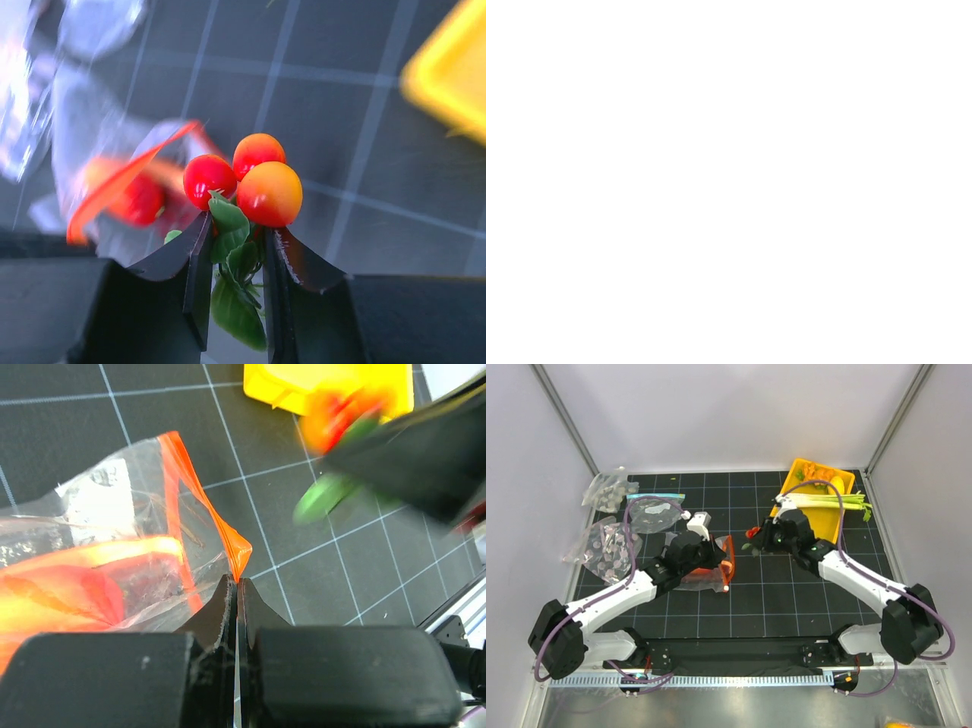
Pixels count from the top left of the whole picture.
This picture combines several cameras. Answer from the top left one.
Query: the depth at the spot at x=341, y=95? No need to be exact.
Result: 0.28 m
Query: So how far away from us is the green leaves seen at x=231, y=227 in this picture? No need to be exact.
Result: 0.12 m
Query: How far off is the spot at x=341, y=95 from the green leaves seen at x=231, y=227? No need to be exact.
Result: 0.21 m
